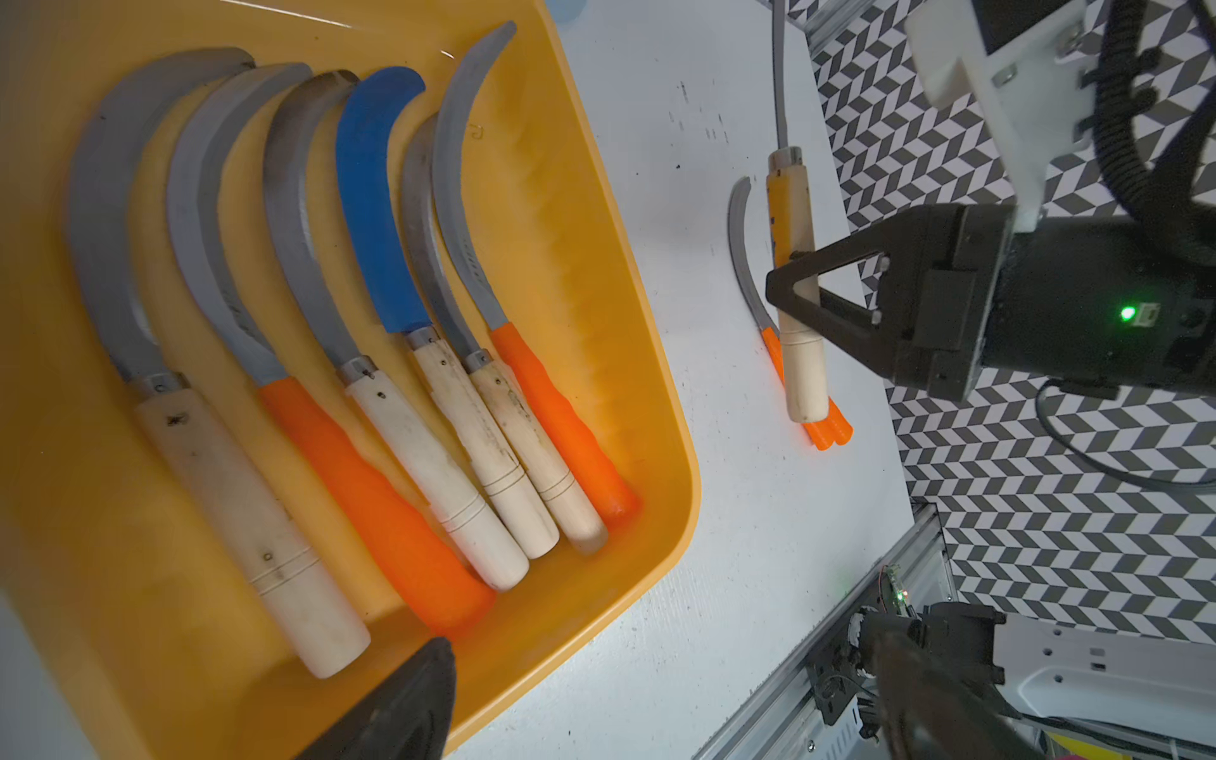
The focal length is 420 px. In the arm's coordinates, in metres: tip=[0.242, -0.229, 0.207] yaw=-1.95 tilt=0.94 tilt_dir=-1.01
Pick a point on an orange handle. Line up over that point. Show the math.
Orange handle: at (424, 571)
Going straight down, the gripper lands at: (434, 568)
Error right in the picture: about -0.005 m
Error up in the picture: about -0.002 m
Picture right, in the arm's axes = (cos(yaw), sin(yaw)) = (cos(-1.95), sin(-1.95)) = (-0.370, -0.929)
Picture up, in the arm's axes = (-sin(yaw), cos(yaw)) = (0.929, -0.370)
Move = error right * picture right + error up * picture up = -0.005 * (-0.370, -0.929) + (-0.002) * (0.929, -0.370) = (0.000, 0.005) m
Target = tip + move = (0.242, -0.229) + (0.000, 0.005) = (0.242, -0.224) m
Distance to move = sqrt(0.000^2 + 0.005^2) = 0.005 m
Already lined up (within 0.02 m)? 0.005 < 0.02, so yes
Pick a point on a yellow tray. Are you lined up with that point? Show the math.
Yellow tray: at (183, 679)
Going straight down, the gripper lands at: (434, 568)
Error right in the picture: about -0.086 m
Error up in the picture: about -0.032 m
Picture right, in the arm's axes = (cos(yaw), sin(yaw)) = (cos(-1.95), sin(-1.95)) = (-0.370, -0.929)
Picture up, in the arm's axes = (-sin(yaw), cos(yaw)) = (0.929, -0.370)
Move = error right * picture right + error up * picture up = -0.086 * (-0.370, -0.929) + (-0.032) * (0.929, -0.370) = (0.002, 0.092) m
Target = tip + move = (0.242, -0.229) + (0.002, 0.092) = (0.244, -0.137) m
Distance to move = sqrt(0.002^2 + 0.092^2) = 0.092 m
Lined up (within 0.02 m)? 0.092 >= 0.02, so no
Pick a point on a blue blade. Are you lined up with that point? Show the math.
Blue blade: at (377, 101)
Going straight down, the gripper lands at: (434, 568)
Error right in the picture: about -0.054 m
Error up in the picture: about 0.233 m
Picture right, in the arm's axes = (cos(yaw), sin(yaw)) = (cos(-1.95), sin(-1.95)) = (-0.370, -0.929)
Picture up, in the arm's axes = (-sin(yaw), cos(yaw)) = (0.929, -0.370)
Move = error right * picture right + error up * picture up = -0.054 * (-0.370, -0.929) + 0.233 * (0.929, -0.370) = (0.236, -0.036) m
Target = tip + move = (0.242, -0.229) + (0.236, -0.036) = (0.478, -0.265) m
Distance to move = sqrt(0.236^2 + (-0.036)^2) = 0.239 m
Lined up (within 0.02 m)? 0.239 >= 0.02, so no
